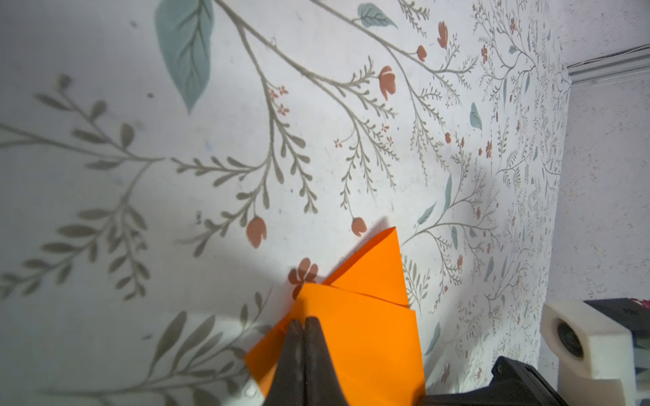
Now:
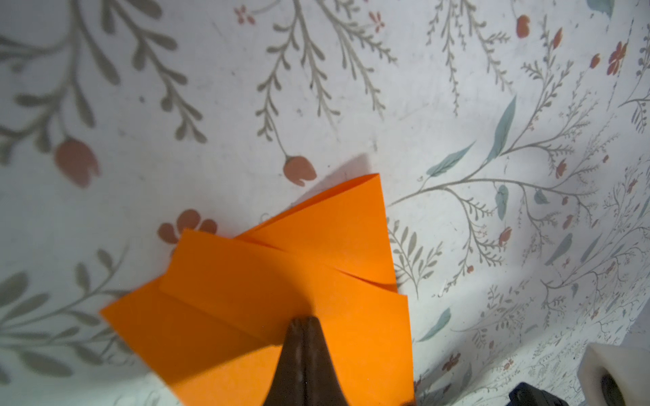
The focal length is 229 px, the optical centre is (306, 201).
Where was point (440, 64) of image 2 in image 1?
[417, 159]
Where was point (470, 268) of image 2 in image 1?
[446, 288]
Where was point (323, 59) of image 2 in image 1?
[369, 161]
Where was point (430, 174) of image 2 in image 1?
[418, 222]
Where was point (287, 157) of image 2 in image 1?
[353, 219]
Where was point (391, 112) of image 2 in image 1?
[399, 187]
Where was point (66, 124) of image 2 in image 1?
[256, 208]
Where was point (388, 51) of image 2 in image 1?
[395, 155]
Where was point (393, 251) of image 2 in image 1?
[405, 278]
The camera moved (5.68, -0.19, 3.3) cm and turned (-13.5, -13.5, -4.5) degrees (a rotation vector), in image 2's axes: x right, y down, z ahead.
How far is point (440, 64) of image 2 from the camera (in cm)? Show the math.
Same point in image 1: (417, 159)
Lens distortion: small, but non-square pixels can throw off triangulation
Depth by eye ≈ 8.5 cm
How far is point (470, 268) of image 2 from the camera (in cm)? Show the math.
Same point in image 1: (446, 288)
Lens distortion: small
With the camera's turn undone = (446, 288) rotated by (13.5, 13.5, 4.5) degrees = (513, 254)
Shift in x = 513 − 470 = 43 px
Pixels from centre = 513 − 306 = 207 px
Depth = (focal length × move right − pixels from centre × move ahead) ÷ shift = (229 × 5.68 − 207 × 3.3) ÷ 43 = (1300.72 − 683.1) ÷ 43 = 617.62 ÷ 43 = 14.4 cm
